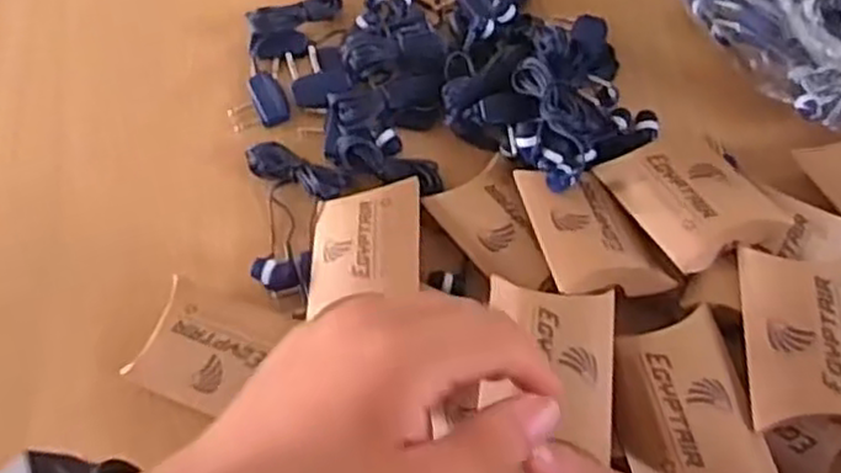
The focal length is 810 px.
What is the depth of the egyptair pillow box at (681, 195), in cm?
38.7
